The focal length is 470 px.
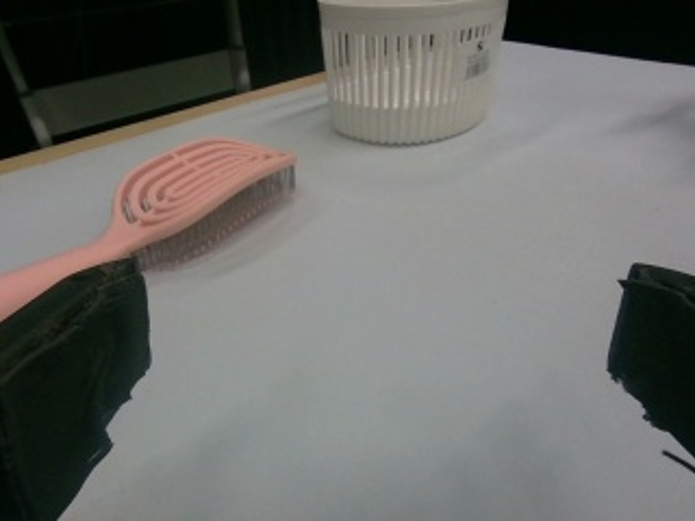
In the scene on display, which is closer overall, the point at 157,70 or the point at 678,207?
the point at 678,207

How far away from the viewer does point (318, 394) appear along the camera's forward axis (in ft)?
0.605

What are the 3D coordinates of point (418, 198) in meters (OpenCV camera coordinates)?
(0.046, -0.040, 0.309)

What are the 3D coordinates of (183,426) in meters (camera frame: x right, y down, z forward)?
(-0.061, 0.062, 0.173)

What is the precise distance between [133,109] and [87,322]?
191.5 centimetres

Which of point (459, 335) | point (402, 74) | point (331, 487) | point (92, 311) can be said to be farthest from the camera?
point (402, 74)

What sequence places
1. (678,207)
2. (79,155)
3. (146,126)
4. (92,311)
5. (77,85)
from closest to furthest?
(92,311)
(678,207)
(79,155)
(146,126)
(77,85)

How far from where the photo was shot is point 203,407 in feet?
0.592

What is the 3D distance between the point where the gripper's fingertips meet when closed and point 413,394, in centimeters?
8.5

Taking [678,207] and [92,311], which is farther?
[678,207]

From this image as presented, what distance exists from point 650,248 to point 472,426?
0.525ft

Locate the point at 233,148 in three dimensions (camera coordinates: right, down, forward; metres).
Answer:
(-0.075, -0.073, 0.307)

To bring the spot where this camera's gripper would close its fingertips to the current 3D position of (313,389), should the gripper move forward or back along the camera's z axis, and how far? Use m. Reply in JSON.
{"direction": "forward", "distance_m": 0.073}

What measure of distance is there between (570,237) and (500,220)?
39 mm

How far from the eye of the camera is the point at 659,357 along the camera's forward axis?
7.9 centimetres

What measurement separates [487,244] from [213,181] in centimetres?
15.7

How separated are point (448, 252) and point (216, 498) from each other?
0.166 meters

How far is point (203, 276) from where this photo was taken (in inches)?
9.77

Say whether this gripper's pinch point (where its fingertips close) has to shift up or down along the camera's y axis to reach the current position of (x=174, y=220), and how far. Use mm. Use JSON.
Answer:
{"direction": "up", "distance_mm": 28}

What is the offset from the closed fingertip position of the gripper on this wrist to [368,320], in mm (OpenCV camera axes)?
(3, 20, 104)

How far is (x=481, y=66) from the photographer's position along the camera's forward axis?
0.366 meters

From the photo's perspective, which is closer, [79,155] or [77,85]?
[79,155]

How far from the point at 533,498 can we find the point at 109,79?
1.863 meters

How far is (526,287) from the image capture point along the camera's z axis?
0.764 ft

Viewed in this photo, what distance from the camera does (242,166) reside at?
280 mm

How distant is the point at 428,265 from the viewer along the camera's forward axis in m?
0.251

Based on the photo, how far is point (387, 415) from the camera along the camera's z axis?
0.176m
